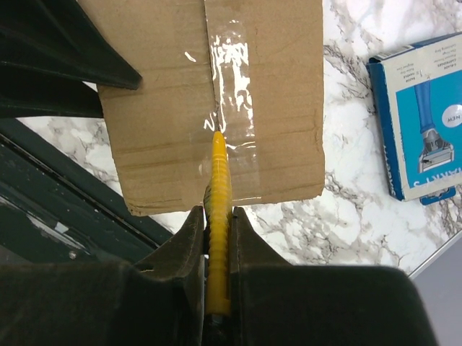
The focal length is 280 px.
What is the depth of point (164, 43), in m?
0.171
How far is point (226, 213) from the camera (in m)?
0.127
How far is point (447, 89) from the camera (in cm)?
34.5
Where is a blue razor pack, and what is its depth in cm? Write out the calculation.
Pixel: (416, 78)
Edges: (414, 44), (414, 198)
Span in the image = 198 − 44 = 154 px
Physical span ≈ 19.5 cm
Distance from the camera = focal length × physical span / span in the image = 280 × 19.5 / 154 = 35.5 cm
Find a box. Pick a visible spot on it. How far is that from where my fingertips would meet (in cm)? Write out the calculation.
Where the fingertips would meet: pixel (221, 212), depth ≈ 14.9 cm
Box: pixel (240, 61), depth ≈ 17.9 cm
Forward = object depth − fingertip depth = 17.9 − 14.9 = 3.0 cm
Right of the fingertips ≈ 1.1 cm
Down from the fingertips ≈ -9.1 cm
Total distance = √(forward² + right² + down²) = √(3.0² + 1.1² + (-9.1)²) = 9.6 cm
